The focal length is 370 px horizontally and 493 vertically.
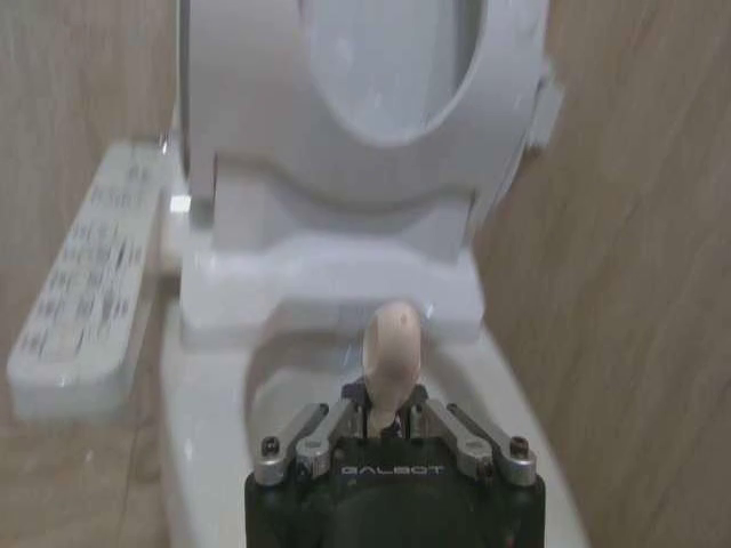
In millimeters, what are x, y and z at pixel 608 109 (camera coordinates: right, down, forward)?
(401, -211, 604)

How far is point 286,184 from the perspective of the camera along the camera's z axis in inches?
16.29

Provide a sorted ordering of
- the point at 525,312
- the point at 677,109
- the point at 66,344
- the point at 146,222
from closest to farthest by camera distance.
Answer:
the point at 66,344 < the point at 146,222 < the point at 677,109 < the point at 525,312

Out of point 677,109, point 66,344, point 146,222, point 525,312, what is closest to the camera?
point 66,344

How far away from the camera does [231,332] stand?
15.27 inches

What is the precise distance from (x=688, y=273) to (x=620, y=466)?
23.5cm

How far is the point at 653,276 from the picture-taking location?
1.733 feet

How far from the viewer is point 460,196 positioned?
0.483 metres

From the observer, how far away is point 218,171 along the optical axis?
38.2 centimetres

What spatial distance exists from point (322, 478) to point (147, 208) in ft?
1.132

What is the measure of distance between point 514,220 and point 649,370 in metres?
0.330

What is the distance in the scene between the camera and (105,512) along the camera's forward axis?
2.273 ft

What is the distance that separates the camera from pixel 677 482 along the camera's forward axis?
48.9 centimetres

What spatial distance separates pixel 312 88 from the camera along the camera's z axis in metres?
0.352

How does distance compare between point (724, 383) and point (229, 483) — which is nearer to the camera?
point (229, 483)

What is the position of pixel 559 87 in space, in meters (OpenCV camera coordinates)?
(0.371, -0.277, 0.704)

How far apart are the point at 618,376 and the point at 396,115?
457 millimetres

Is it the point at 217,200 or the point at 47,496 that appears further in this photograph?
the point at 47,496

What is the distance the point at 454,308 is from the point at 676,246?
32.1cm

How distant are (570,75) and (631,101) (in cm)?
13.6

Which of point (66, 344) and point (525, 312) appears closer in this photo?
point (66, 344)

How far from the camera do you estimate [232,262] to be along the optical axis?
1.355 feet

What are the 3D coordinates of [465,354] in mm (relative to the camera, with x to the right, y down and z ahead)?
(129, 75, 483)
